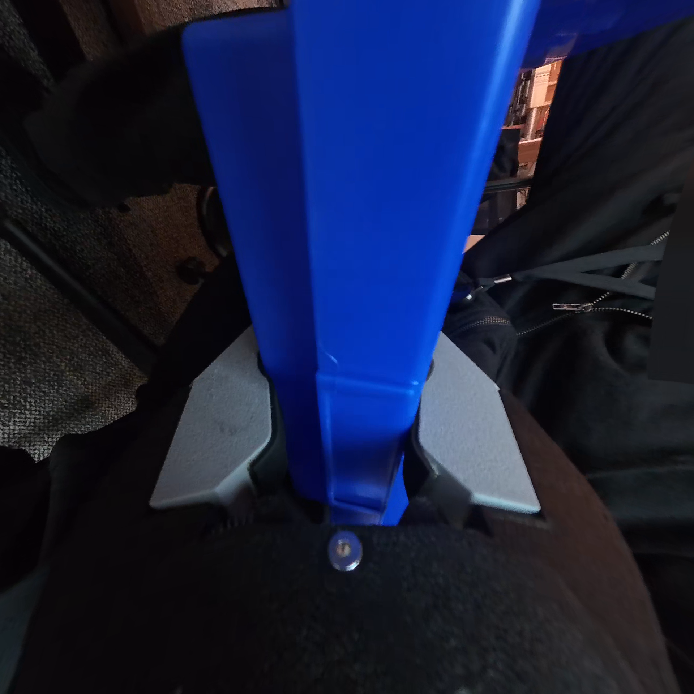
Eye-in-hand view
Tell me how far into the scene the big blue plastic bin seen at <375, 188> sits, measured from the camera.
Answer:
49 mm
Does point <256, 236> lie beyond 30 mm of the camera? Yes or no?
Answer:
yes
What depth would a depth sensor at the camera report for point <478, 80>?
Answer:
39 mm
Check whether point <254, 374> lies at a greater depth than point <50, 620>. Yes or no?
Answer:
yes
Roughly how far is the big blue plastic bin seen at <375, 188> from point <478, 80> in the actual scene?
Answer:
19 mm
